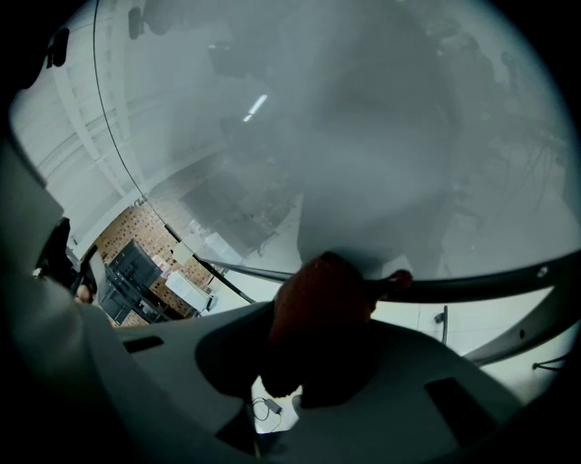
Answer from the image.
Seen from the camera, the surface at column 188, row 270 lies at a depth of 7.9 feet.
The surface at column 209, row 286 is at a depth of 7.9 feet.
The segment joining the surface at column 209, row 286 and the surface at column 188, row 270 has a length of 1.9 feet.
